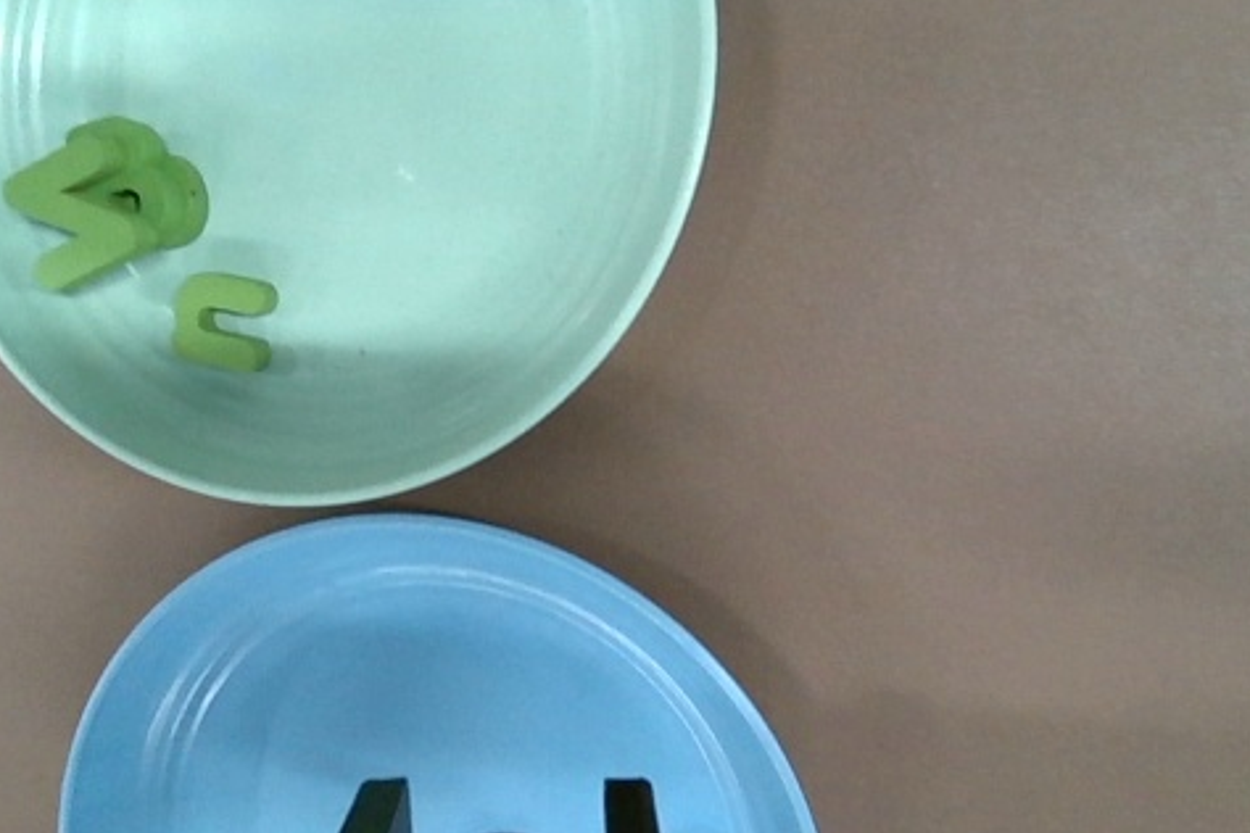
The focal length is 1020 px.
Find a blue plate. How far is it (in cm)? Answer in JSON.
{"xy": [465, 660], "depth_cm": 26.6}
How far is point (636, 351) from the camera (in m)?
0.25
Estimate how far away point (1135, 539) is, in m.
0.23
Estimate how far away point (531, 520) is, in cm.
26.0
